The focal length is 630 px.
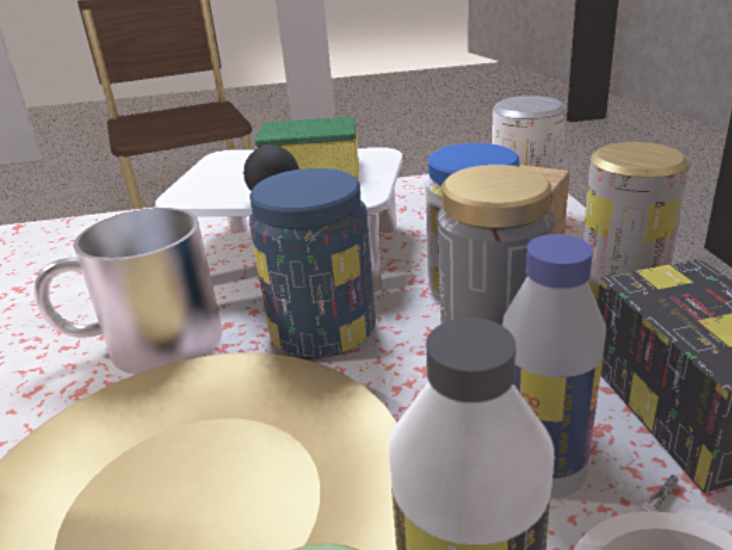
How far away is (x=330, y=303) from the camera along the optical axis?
438 mm

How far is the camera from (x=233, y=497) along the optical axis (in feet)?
1.165

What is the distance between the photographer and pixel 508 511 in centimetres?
20.9

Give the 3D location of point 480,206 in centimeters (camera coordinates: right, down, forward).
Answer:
(5.8, -3.5, 31.9)

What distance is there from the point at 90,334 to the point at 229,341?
0.100 meters

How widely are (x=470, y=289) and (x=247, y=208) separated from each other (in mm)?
237

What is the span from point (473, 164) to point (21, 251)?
481mm

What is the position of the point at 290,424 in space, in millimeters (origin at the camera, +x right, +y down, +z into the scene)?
(-47, 93, 399)

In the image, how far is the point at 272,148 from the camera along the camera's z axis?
50.0 cm

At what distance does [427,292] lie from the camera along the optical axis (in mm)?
534

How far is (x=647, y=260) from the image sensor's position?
44.6 centimetres

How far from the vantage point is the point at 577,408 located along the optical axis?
12.22 inches

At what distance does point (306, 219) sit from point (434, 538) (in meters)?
0.235

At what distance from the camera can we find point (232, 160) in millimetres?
619

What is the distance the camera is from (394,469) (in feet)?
0.743

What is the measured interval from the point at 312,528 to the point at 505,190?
20.3cm

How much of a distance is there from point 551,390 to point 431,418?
0.112 m

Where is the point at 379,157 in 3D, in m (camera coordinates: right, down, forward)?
(0.013, -0.111, 0.596)

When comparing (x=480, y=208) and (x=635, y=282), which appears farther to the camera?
(x=635, y=282)
